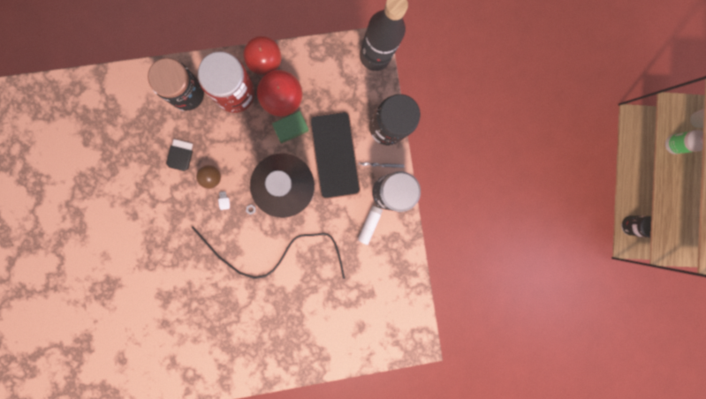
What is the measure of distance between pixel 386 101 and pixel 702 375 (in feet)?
5.865

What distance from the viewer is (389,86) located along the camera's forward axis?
897 millimetres

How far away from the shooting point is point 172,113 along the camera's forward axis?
864 millimetres

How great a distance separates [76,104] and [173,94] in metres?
0.234

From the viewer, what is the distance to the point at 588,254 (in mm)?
1743

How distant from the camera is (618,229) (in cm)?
174.4

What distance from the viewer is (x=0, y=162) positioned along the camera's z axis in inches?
33.05

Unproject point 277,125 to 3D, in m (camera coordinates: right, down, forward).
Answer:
(-0.132, -0.130, 0.845)

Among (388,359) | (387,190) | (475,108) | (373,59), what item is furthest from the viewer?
(475,108)

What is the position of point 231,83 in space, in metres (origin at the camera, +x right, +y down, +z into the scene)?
(-0.186, -0.178, 0.736)

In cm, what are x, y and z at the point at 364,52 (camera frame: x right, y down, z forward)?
(2.0, -25.5, 83.5)

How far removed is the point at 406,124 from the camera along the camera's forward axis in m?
0.764

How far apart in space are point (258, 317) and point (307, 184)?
35.5 cm

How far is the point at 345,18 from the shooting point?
5.482 ft

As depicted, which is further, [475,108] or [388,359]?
[475,108]

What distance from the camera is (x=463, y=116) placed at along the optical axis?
1.705 m

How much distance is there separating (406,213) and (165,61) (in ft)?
1.590

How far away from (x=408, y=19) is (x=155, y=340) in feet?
4.367

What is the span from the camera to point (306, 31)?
1.659 meters

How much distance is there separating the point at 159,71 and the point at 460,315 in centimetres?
132.5

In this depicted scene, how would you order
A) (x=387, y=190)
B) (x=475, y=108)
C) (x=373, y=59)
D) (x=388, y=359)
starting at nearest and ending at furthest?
1. (x=387, y=190)
2. (x=373, y=59)
3. (x=388, y=359)
4. (x=475, y=108)

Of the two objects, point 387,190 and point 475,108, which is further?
point 475,108
